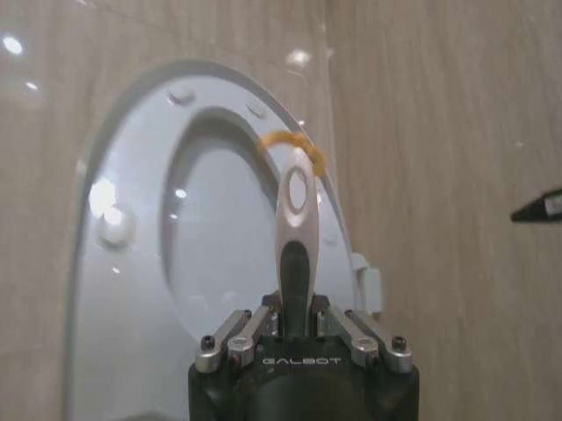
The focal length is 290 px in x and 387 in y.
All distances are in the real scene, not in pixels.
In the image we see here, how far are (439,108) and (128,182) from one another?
652 mm

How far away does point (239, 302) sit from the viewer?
43.9 cm

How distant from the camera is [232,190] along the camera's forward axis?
490mm

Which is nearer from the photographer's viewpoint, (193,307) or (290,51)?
(193,307)

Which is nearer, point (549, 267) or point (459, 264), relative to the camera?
point (549, 267)

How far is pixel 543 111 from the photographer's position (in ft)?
1.603

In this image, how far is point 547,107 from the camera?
0.485m

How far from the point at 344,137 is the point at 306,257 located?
0.856 m

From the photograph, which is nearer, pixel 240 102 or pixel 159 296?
pixel 159 296

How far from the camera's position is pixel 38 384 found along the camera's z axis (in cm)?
51.3

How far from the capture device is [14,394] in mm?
489

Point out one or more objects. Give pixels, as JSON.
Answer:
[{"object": "toilet brush", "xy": [297, 231]}]

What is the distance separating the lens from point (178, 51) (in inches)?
30.66

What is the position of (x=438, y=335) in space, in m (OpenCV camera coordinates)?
(0.340, 0.203, 0.630)

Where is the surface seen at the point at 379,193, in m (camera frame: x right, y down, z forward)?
(0.267, -0.042, 0.808)

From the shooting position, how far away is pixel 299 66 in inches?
37.37

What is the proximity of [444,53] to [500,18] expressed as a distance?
0.115 m

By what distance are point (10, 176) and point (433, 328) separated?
0.910 metres
